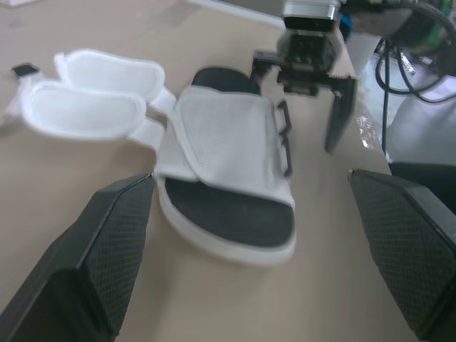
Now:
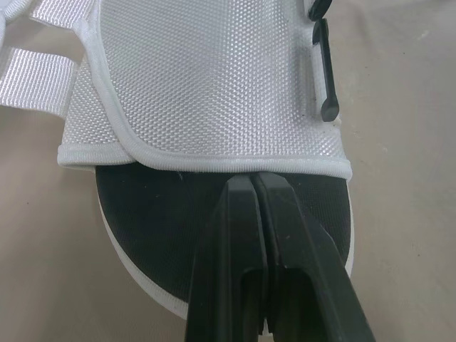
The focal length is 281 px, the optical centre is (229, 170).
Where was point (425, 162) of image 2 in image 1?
[322, 239]
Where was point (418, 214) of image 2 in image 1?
[308, 263]
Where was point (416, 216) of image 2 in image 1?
[306, 264]
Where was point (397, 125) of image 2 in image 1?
[314, 214]
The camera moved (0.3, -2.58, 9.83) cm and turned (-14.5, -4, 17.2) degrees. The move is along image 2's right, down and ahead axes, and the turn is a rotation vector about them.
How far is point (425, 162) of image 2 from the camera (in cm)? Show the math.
In image 1: (322, 239)
Lens distortion: small
Corrected for the turn = (322, 239) rotated by (14.5, 4, -17.2) degrees = (348, 135)
Disparity in x = 348 - 425 = -77 px
Pixels from centre = 348 - 229 = 119 px
Depth = (focal length * move right - pixels from centre * move ahead) / disparity = (281 * 0.3 - 119 * 9.83) / (-77) = (84.3 - 1169.77) / (-77) = -1085.47 / (-77) = 14.1 cm
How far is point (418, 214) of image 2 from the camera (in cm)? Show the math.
In image 1: (308, 263)
Lens distortion: small
Corrected for the turn = (308, 263) rotated by (14.5, 4, -17.2) degrees = (339, 161)
Disparity in x = 339 - 418 = -79 px
Pixels from centre = 339 - 229 = 110 px
Depth = (focal length * move right - pixels from centre * move ahead) / disparity = (281 * 0.3 - 110 * 9.83) / (-79) = (84.3 - 1081.3) / (-79) = -997 / (-79) = 12.6 cm
